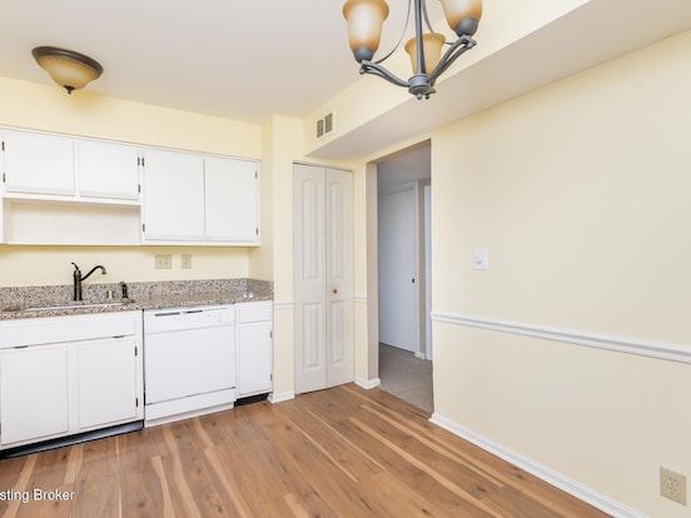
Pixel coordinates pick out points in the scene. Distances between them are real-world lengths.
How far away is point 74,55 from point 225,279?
2002 millimetres

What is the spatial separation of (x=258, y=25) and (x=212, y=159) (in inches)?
57.0

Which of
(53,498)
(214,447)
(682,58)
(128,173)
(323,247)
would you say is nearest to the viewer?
(682,58)

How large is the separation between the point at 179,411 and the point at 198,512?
1.12 metres

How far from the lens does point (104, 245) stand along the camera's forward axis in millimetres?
2923

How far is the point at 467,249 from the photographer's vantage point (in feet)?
8.02

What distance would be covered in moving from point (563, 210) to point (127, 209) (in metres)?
3.19

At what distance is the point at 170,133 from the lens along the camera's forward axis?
118 inches

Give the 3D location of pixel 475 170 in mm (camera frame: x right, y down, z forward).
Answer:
(843, -576, 2383)

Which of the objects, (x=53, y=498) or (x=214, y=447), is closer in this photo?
(x=53, y=498)

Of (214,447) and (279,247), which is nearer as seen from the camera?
(214,447)

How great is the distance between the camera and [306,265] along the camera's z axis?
3288mm

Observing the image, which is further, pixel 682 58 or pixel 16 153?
pixel 16 153

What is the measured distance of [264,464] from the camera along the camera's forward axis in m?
2.14

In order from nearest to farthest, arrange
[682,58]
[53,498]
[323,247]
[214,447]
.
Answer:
1. [682,58]
2. [53,498]
3. [214,447]
4. [323,247]

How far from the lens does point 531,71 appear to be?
5.94 ft

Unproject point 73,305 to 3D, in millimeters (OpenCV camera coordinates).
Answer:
(-2043, 352, 2697)

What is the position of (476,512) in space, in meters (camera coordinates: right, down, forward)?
(0.62, 1.20, 1.73)

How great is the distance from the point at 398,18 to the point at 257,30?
0.76 meters

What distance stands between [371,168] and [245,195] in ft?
3.95

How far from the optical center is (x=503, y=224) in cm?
222

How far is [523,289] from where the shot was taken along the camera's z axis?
83.3 inches

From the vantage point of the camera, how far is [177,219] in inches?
117
